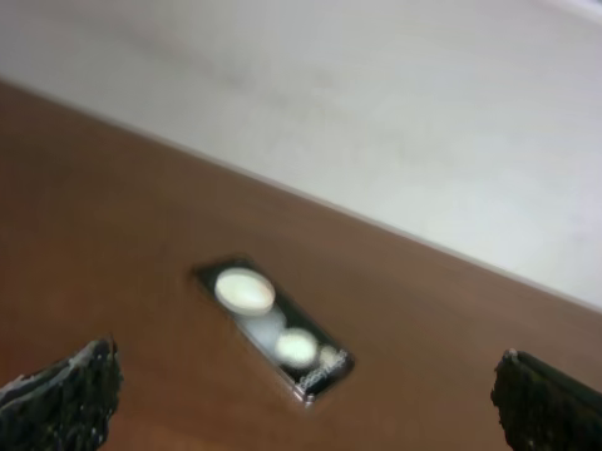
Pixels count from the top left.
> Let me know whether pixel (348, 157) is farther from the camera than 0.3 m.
Yes
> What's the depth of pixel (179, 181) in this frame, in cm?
Approximately 54.8 cm.
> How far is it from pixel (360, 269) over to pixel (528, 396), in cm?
roughly 42.4 cm
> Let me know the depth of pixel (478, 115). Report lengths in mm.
The depth is 557 mm.
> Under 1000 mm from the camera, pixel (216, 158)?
Yes
